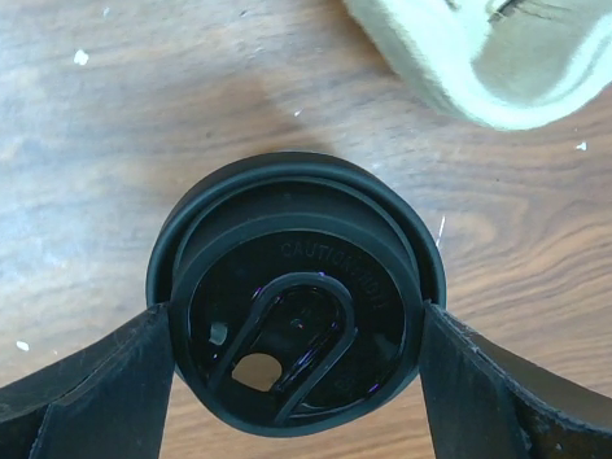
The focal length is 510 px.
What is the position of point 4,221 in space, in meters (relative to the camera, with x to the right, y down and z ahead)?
(-0.136, -0.004, 0.228)

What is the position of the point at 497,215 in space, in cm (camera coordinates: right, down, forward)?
(9.7, -0.7, 25.9)

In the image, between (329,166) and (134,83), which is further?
(134,83)

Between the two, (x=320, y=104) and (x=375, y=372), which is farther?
(x=320, y=104)

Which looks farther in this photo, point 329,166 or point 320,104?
point 320,104

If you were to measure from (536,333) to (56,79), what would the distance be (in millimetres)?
273

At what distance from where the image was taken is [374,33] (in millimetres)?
173

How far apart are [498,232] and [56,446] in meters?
0.234

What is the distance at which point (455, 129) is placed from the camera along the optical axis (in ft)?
0.794

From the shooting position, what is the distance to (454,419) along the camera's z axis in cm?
11.4

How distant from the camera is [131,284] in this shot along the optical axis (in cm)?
24.4

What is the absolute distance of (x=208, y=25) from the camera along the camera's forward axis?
21.4 cm

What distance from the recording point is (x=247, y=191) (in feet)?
0.449

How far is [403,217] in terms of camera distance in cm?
14.2

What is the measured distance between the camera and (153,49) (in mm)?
214

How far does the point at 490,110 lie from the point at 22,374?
0.247m

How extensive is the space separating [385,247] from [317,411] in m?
0.055
